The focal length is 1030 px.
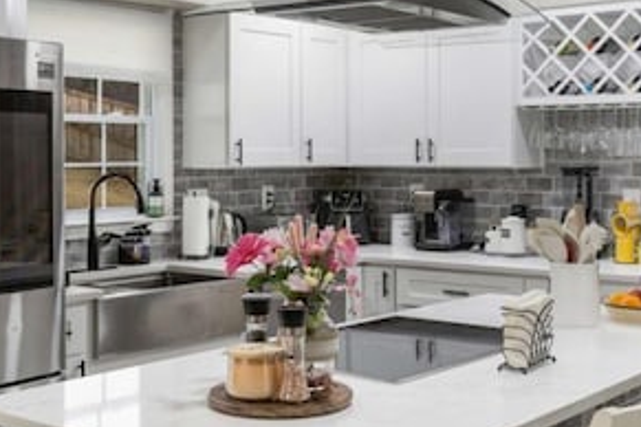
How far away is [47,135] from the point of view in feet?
11.2

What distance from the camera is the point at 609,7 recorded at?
479 centimetres

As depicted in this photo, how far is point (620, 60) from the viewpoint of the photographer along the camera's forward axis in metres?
4.75

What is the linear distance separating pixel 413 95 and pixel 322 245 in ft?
10.8

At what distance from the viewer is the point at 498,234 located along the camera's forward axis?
516 cm

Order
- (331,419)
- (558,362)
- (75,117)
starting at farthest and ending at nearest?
(75,117), (558,362), (331,419)

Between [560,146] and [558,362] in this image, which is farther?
[560,146]

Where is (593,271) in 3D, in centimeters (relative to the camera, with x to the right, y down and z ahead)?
(80, 17, 302)

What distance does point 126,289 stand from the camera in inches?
182

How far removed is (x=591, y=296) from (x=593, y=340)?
0.78 ft

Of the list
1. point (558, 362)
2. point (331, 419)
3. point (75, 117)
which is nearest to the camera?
point (331, 419)

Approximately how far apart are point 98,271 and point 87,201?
1.39 feet

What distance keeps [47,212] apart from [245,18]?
2.00 metres

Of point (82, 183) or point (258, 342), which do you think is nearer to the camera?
point (258, 342)

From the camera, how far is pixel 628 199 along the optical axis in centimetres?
496

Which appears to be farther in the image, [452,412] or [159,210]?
[159,210]

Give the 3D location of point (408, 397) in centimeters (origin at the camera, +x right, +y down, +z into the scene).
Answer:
(18, 38, 217)

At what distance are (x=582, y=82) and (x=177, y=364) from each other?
3006mm

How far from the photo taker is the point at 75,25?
4689 millimetres

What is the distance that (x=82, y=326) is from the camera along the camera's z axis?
3.88m

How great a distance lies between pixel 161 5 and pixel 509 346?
3142 millimetres

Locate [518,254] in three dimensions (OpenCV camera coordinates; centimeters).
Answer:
(98, 20, 513)

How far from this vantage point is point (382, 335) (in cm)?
290
